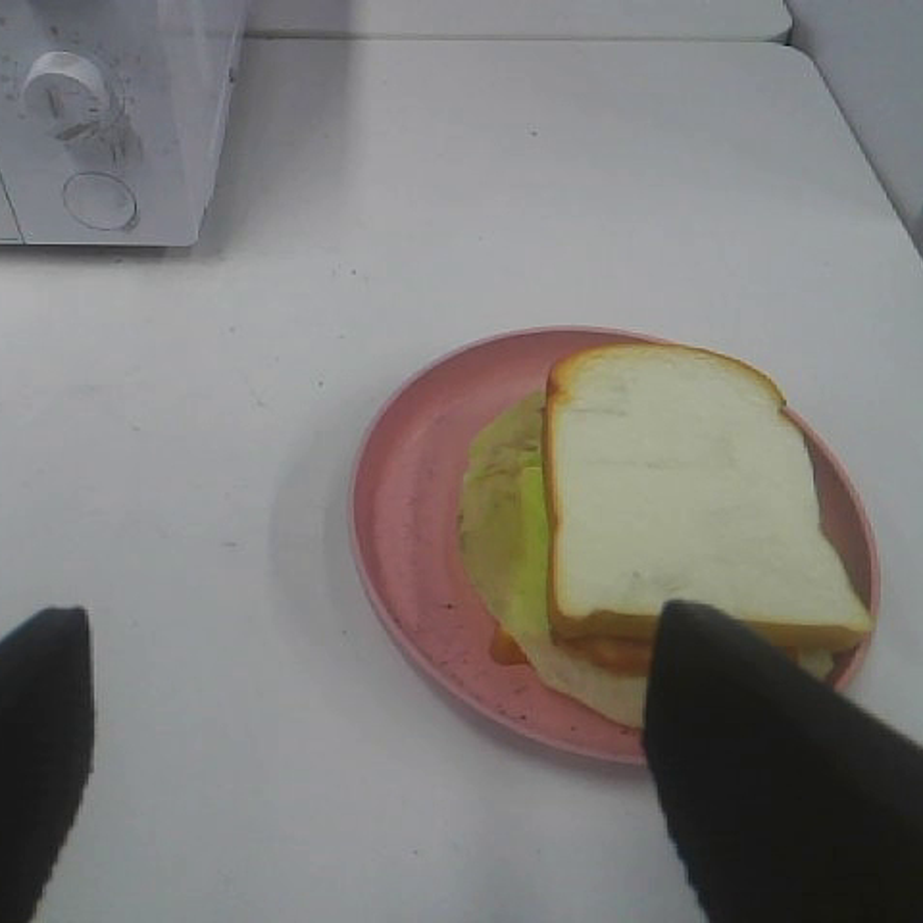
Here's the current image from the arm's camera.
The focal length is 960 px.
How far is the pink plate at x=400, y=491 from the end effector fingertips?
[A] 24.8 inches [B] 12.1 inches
[B]
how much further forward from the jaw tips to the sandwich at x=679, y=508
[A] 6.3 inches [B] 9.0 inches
[B]
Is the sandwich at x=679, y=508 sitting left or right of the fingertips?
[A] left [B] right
[B]
